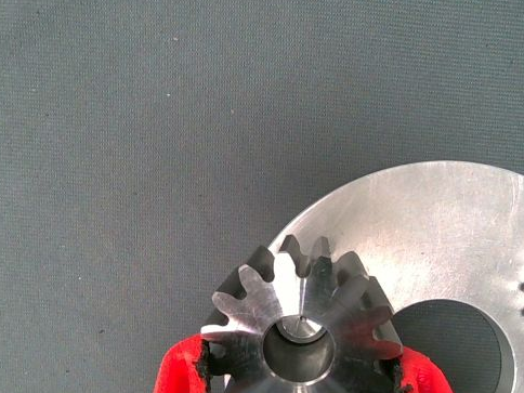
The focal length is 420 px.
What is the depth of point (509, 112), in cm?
13.0
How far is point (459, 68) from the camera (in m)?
0.128
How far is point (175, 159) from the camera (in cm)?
13.1
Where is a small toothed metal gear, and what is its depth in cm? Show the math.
Location: (304, 332)
Edges: (215, 374), (388, 304)
Apparent span = √((388 − 215)² + (374 − 304)²) = 187 px
Actual span ≈ 3.8 cm
Depth = focal length × actual span / apparent span = 420 × 3.8 / 187 = 8.5 cm
